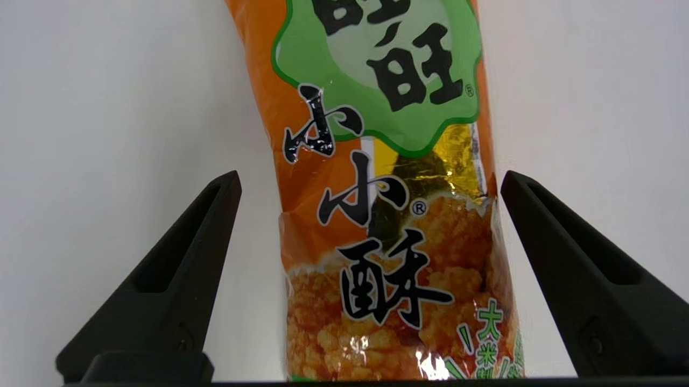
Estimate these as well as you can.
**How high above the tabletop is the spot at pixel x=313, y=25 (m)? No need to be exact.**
It's 0.04 meters up.

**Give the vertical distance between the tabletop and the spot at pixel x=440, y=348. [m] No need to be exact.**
Its height is 0.05 meters.

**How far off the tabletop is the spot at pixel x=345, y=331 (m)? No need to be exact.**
It's 0.05 meters up.

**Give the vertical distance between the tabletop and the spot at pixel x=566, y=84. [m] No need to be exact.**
It's 0.00 meters up.

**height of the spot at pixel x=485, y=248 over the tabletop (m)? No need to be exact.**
Its height is 0.04 meters.

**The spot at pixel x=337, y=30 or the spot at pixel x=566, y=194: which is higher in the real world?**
The spot at pixel x=337, y=30 is higher.

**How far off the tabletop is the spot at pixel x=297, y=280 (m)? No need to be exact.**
It's 0.04 meters up.

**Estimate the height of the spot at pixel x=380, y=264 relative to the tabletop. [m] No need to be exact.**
It's 0.05 meters up.

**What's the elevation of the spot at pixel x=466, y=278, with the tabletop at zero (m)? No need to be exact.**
Its height is 0.05 meters.

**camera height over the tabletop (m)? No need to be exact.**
It's 0.15 meters up.

